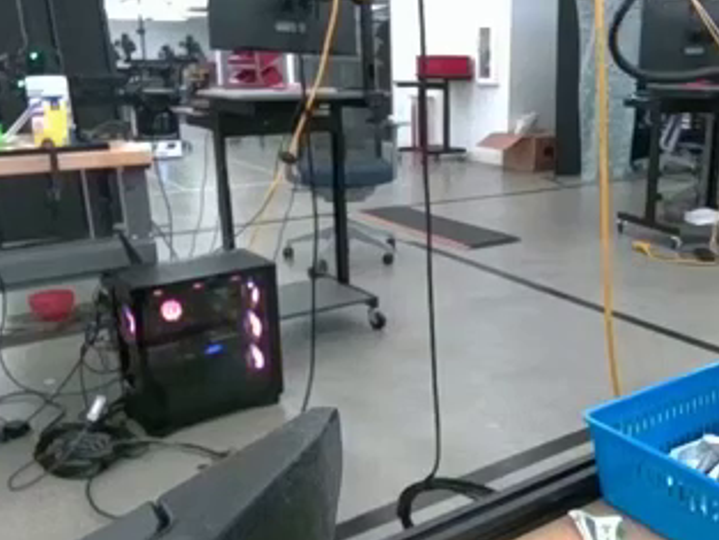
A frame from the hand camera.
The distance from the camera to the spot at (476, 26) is 494 centimetres.
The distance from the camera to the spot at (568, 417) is 185 centimetres.
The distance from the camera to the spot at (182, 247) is 316 centimetres.
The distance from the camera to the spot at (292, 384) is 216 centimetres.
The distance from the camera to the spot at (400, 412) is 195 centimetres.
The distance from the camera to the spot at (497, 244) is 346 centimetres.
